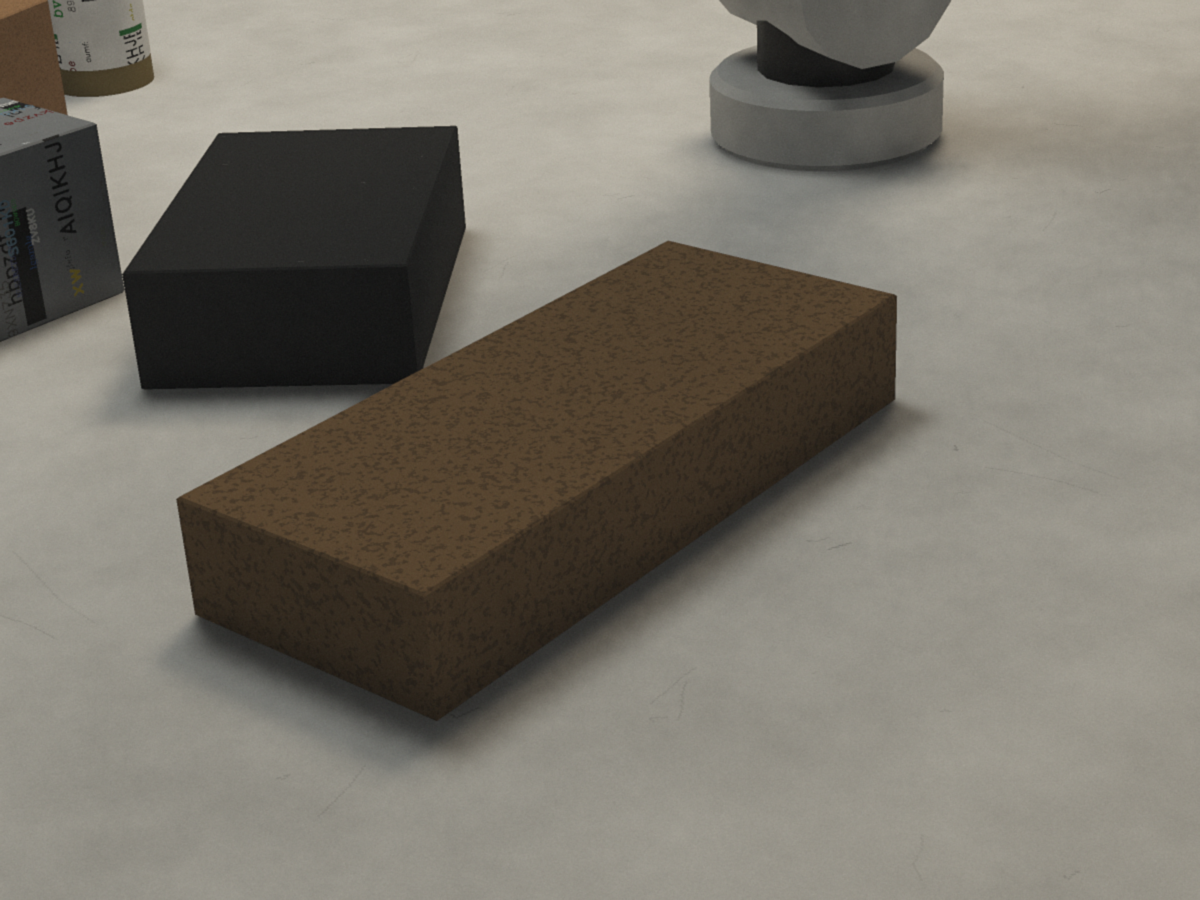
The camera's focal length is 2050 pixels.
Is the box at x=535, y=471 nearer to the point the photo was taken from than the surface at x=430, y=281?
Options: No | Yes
Yes
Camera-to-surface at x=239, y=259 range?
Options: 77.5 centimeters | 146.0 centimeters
77.5 centimeters
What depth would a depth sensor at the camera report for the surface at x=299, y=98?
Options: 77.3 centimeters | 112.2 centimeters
112.2 centimeters
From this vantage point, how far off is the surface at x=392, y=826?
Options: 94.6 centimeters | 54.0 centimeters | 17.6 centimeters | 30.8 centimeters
54.0 centimeters
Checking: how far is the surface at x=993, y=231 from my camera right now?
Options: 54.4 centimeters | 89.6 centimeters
89.6 centimeters
